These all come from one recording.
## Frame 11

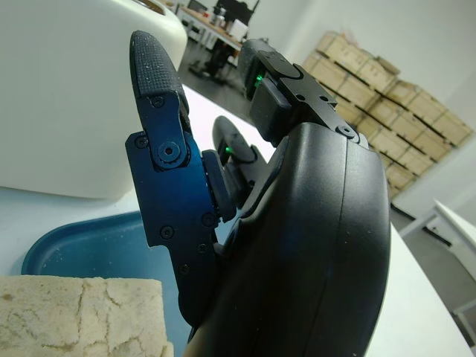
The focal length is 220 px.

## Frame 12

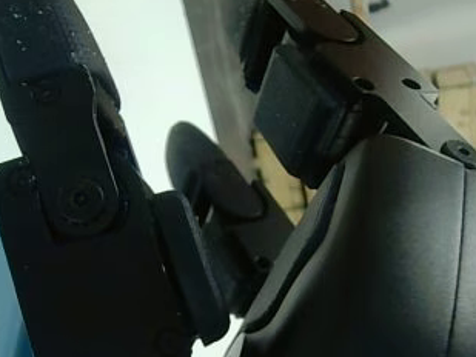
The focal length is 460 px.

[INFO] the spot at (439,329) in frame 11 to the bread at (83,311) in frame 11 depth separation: 23.2 centimetres
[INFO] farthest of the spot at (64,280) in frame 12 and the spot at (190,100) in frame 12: the spot at (190,100) in frame 12
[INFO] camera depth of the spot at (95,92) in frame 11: 14.9 centimetres
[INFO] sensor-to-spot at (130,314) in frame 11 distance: 14.3 centimetres
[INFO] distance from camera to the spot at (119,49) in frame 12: 44.0 centimetres
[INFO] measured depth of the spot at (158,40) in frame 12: 52.0 centimetres
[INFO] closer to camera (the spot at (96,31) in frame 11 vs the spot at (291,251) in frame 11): the spot at (291,251) in frame 11
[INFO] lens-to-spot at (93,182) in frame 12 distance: 7.3 centimetres
